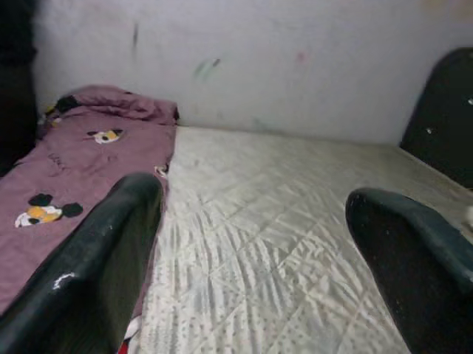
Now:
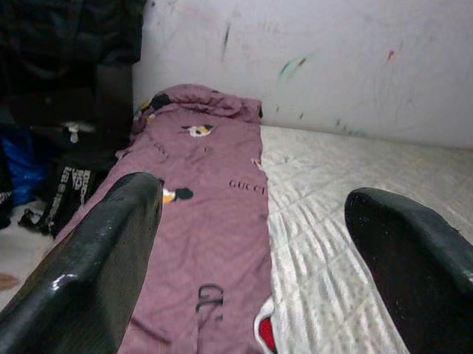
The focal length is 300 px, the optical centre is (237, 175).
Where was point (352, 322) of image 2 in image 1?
[219, 332]
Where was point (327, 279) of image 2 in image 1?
[205, 290]
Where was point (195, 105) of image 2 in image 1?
[106, 107]
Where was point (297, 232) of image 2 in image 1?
[187, 242]
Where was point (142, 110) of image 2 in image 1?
[46, 113]
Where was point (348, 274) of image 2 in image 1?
[227, 282]
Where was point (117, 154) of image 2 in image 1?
[14, 163]
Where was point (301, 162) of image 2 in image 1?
[211, 166]
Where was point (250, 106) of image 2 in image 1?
[164, 108]
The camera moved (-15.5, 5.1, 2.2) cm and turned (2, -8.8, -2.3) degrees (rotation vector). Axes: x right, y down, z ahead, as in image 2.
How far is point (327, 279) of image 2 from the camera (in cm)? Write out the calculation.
Match in image 1: (205, 290)
Lens distortion: small
Corrected for the turn = (205, 290) rotated by (-2, 8.8, 2.3) degrees = (246, 301)
Parallax in x = 246 - 327 = -81 px
Pixels from centre = 246 - 237 = 9 px
Depth = (focal length · move right - pixels from centre · move ahead) / parallax = (300 · (-15.5) - 9 · 2.2) / (-81) = (-4650 - 19.8) / (-81) = -4669.8 / (-81) = 57.7 cm
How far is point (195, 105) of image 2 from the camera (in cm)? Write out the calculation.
Match in image 1: (106, 107)
Lens distortion: small
Corrected for the turn = (106, 107) rotated by (-2, 8.8, 2.3) degrees = (161, 117)
Parallax in x = 161 - 195 = -34 px
Pixels from centre = 161 - 237 = -76 px
Depth = (focal length · move right - pixels from centre · move ahead) / parallax = (300 · (-15.5) - (-76) · 2.2) / (-34) = (-4650 - (-167.2)) / (-34) = -4482.8 / (-34) = 131.8 cm
